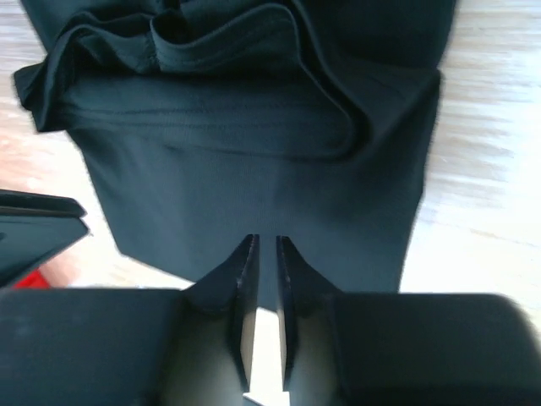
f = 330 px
Input: Give me the range from the camera to the shirt at (254, 169). Answer in inches.
Output: 6.6 inches
Input: distance from the surface at (251, 229) to the shirt at (254, 169)? Answer in inches.
Output: 1.6 inches
Input: Along the optical axis, what's the offset from the surface at (108, 304) to the surface at (245, 106)? Answer in inches.
Output: 3.8 inches
Input: What distance is the surface at (380, 269) from the camera at? Answer in inches.
Output: 6.6 inches
Input: Camera distance of the surface at (251, 229)? Answer in inches.
Output: 7.6 inches
